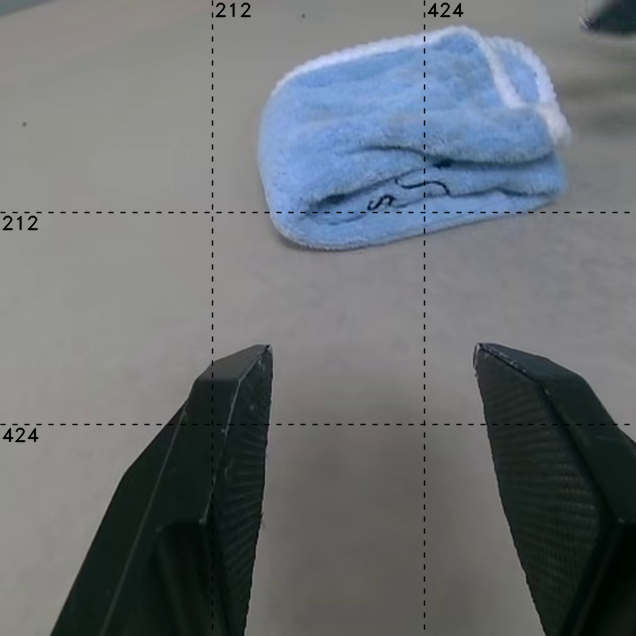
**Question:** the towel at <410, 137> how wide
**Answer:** 13.3 cm

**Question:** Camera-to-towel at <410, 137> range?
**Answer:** 21.0 cm

